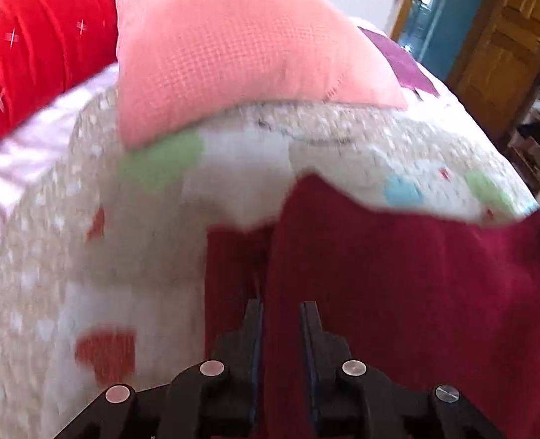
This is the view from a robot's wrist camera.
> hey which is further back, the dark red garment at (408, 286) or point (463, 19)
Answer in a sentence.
That would be point (463, 19).
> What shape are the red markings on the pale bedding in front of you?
Hearts
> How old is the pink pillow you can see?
I can't tell the pillow's age from the photo.
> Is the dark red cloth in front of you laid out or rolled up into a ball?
It is laid out across the bedding.
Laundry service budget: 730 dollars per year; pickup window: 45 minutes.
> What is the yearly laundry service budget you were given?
730 dollars
